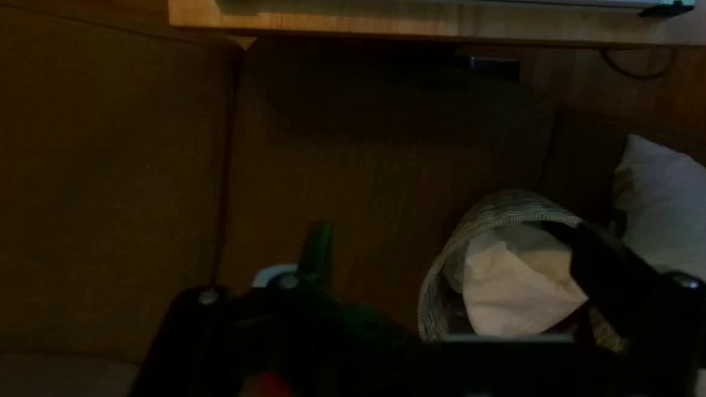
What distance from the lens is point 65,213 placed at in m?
0.776

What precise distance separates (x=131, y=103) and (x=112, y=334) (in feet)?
1.341

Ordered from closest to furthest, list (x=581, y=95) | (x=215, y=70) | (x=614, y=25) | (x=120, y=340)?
(x=614, y=25) → (x=215, y=70) → (x=120, y=340) → (x=581, y=95)

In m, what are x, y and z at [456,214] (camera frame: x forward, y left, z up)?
(0.771, -0.180, -0.027)

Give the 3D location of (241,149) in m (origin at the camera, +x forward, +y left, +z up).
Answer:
(0.760, 0.188, 0.084)

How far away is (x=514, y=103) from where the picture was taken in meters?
0.746

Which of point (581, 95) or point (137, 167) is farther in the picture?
point (581, 95)

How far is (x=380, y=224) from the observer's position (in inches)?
30.56

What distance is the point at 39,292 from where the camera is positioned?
31.40 inches

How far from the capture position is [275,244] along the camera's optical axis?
2.582 ft

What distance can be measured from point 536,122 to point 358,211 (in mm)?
341

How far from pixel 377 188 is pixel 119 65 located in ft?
1.533

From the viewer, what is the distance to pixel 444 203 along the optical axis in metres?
0.768

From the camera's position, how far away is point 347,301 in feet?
2.628

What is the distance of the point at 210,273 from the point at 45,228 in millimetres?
283

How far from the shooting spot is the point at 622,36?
1.662ft

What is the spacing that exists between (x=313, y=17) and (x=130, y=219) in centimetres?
49.4

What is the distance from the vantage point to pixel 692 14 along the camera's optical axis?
19.72 inches

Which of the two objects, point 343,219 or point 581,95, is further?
point 581,95

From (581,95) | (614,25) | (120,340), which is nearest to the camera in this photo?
(614,25)

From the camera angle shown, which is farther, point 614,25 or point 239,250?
point 239,250

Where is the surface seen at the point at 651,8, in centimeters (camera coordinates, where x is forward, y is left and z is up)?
(47.5, -32.6, 20.8)

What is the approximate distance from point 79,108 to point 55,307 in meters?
0.352
